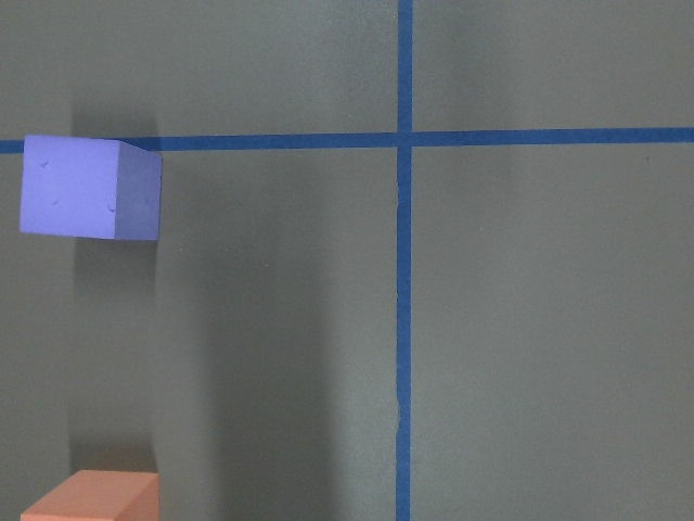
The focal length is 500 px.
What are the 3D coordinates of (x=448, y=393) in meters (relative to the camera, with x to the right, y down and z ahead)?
(0.071, 0.095, 0.351)

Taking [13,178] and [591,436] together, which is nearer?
[591,436]

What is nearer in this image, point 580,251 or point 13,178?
point 580,251

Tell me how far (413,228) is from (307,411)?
0.151 metres

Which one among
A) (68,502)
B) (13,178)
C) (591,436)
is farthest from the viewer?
(13,178)

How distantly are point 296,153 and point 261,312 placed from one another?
0.379 ft

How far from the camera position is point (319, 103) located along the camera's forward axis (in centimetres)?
35.2

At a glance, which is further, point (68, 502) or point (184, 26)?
point (184, 26)

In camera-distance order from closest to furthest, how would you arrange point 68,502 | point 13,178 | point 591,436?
point 68,502 → point 591,436 → point 13,178

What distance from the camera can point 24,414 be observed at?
1.219ft

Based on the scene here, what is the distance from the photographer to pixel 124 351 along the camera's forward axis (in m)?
0.365

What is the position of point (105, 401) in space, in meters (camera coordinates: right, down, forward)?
(-0.178, 0.105, 0.367)

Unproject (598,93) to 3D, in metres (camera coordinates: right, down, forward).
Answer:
(0.171, -0.112, 0.340)

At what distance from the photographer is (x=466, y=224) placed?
0.348 metres

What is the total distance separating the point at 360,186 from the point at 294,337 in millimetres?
117

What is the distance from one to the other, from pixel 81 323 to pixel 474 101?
0.324 m

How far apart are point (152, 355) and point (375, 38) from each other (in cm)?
27.7

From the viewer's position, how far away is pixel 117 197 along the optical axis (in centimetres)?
30.4

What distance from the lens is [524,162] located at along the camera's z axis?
1.129 feet

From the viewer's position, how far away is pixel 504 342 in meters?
0.348

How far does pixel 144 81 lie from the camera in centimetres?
36.0

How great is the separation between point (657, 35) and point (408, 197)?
199 mm

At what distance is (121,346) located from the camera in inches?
14.39
